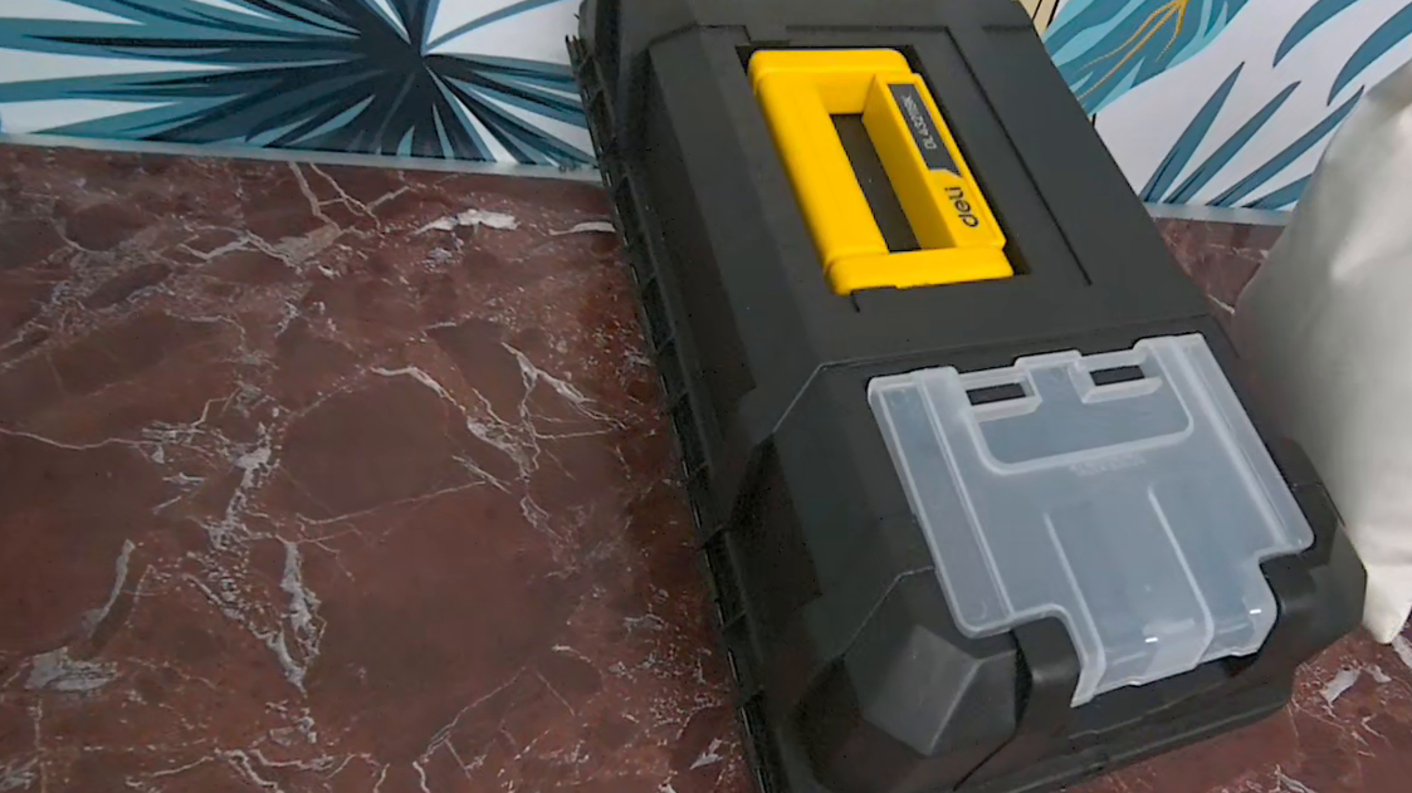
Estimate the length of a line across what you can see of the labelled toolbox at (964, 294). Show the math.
Real size: about 20.1 cm
Edges: (667, 395), (1156, 230)
Size in pixels = sqrt((1156 - 667)^2 + (395 - 230)^2) = 516 px
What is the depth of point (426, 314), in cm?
46.5
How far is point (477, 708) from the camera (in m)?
0.368
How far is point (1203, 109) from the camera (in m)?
0.624
